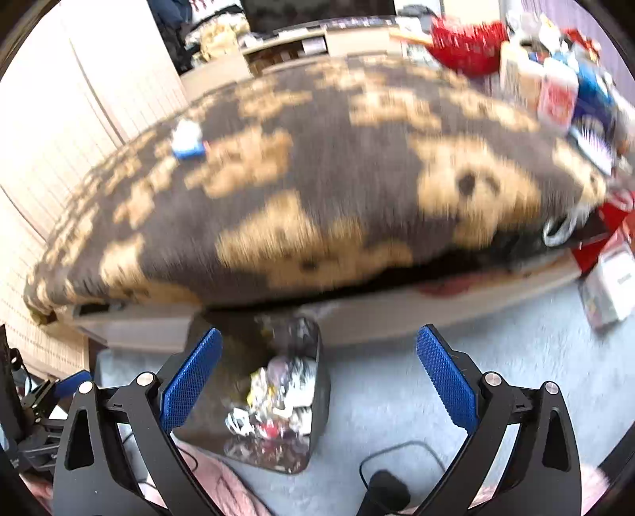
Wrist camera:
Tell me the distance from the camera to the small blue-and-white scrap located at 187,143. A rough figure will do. roughly 24 cm
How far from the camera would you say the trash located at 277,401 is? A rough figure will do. roughly 38 cm
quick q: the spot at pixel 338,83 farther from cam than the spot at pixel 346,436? no
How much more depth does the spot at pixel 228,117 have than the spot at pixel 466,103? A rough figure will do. roughly 10 cm
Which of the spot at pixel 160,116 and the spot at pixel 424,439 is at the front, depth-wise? the spot at pixel 424,439
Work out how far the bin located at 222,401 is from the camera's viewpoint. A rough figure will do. roughly 35 cm
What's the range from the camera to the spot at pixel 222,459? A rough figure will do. roughly 37 cm
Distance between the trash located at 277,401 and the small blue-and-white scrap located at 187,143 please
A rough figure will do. roughly 42 cm
